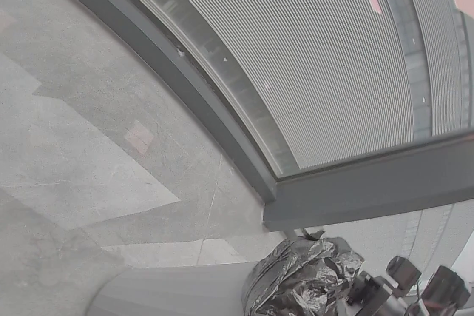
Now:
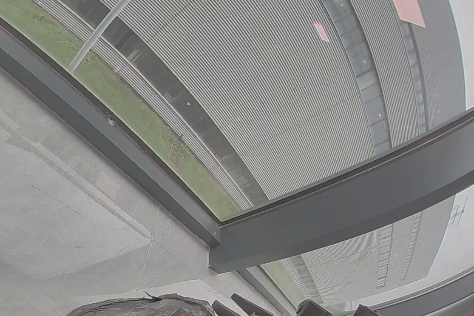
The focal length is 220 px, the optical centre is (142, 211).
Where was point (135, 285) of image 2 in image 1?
[200, 232]
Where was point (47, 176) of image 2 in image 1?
[116, 101]
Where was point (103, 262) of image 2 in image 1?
[172, 203]
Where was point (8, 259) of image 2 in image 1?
[75, 191]
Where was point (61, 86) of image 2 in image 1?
[128, 9]
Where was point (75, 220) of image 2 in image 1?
[145, 154]
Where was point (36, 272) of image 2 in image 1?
[105, 208]
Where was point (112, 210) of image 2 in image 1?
[181, 148]
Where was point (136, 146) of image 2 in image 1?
[204, 84]
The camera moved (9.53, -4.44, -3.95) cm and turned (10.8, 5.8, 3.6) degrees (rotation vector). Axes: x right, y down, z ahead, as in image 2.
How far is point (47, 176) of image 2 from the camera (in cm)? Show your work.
Match in image 1: (116, 101)
Lens distortion: too large to triangulate
Depth by eye ≈ 40.5 cm
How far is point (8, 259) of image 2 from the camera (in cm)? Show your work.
Match in image 1: (75, 191)
Lens distortion: too large to triangulate
Depth by eye ≈ 31.2 cm
